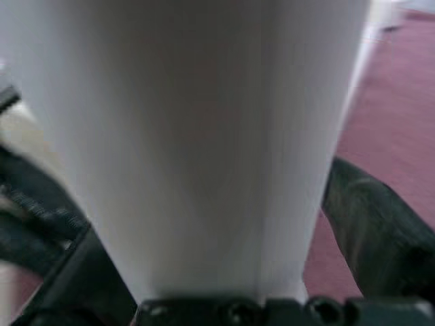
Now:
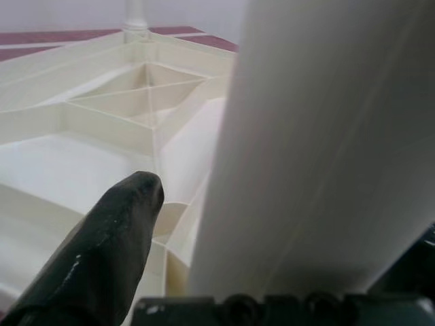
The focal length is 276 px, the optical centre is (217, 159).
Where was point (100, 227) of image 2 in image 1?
on the gripper
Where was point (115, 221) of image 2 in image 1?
on the gripper
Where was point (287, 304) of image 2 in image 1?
on the gripper
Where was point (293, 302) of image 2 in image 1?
on the gripper
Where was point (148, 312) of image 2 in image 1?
on the gripper
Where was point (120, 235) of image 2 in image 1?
on the gripper
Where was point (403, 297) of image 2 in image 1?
on the gripper
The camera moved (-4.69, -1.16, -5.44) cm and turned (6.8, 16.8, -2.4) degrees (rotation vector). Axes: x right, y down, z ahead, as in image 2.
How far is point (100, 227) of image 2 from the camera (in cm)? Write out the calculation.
In image 1: it moves with the camera, so can't triangulate
Estimated depth ≈ 6.2 cm
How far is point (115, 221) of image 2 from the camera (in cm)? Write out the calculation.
In image 1: it moves with the camera, so can't triangulate
Estimated depth ≈ 6.5 cm
